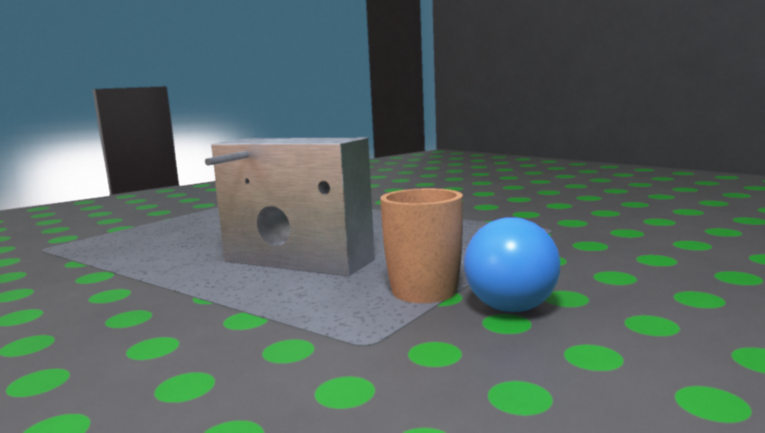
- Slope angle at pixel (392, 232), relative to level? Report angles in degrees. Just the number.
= 88
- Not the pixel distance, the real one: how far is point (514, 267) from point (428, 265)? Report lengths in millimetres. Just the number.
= 59
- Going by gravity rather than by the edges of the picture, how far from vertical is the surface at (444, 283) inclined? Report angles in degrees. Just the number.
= 8
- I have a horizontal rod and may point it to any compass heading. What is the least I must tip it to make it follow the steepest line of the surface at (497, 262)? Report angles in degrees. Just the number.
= 70
